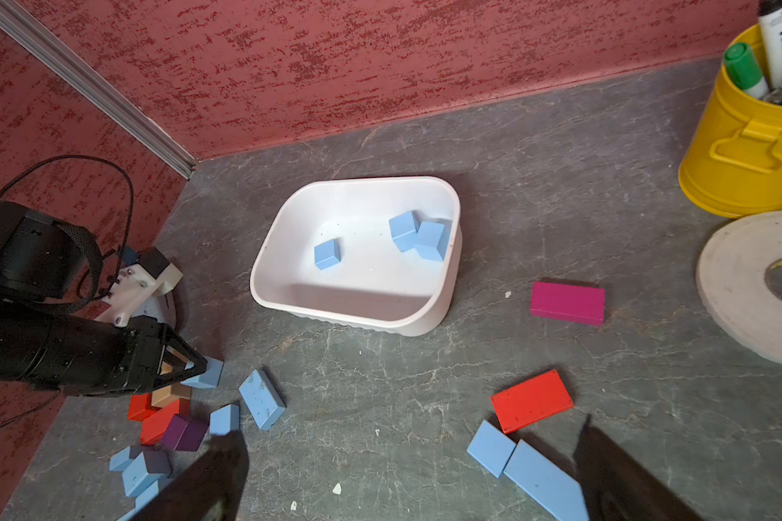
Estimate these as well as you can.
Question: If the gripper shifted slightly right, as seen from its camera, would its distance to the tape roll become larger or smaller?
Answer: smaller

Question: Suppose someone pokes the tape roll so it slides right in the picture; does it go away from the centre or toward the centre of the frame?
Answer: away from the centre

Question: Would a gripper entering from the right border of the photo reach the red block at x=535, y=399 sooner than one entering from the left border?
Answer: yes

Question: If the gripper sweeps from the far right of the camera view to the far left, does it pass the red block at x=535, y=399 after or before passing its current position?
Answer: before

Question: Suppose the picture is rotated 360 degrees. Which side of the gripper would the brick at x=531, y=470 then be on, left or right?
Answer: right

